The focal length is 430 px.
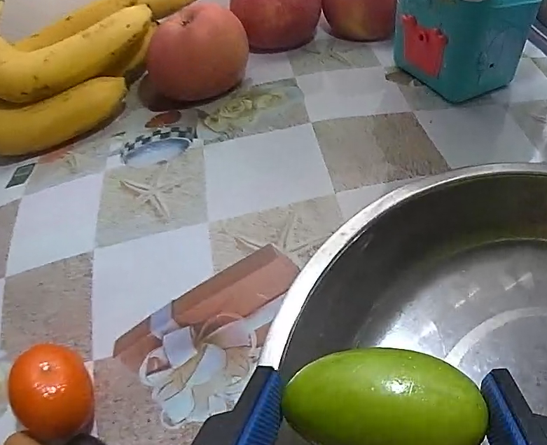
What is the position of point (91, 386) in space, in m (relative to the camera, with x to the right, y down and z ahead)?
(-0.082, 0.066, 0.165)

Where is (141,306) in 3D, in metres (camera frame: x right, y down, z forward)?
(-0.065, 0.038, 0.198)

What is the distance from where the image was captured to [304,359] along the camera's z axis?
146mm

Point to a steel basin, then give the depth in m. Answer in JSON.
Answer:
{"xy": [510, 203], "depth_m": 0.180}

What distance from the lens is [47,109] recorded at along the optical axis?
0.279 metres

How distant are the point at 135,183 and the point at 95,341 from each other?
98 mm

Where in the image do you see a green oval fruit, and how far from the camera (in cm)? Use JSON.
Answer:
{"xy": [386, 413], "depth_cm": 9.3}

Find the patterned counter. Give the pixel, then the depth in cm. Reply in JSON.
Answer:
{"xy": [160, 203], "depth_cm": 23.7}

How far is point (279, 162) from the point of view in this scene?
0.798ft

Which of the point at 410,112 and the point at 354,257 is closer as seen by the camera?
the point at 354,257

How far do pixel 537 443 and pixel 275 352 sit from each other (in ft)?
0.299

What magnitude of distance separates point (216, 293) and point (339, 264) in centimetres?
6.4

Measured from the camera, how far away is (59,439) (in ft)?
0.485

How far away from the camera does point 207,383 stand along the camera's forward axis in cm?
17.1

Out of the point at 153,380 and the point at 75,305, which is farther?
the point at 75,305

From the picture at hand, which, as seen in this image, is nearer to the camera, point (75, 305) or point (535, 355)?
point (535, 355)

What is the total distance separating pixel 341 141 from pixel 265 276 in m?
0.098

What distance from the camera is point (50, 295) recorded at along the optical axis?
211 mm

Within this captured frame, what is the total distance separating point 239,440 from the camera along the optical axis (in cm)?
8.3

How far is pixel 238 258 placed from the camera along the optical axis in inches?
8.13
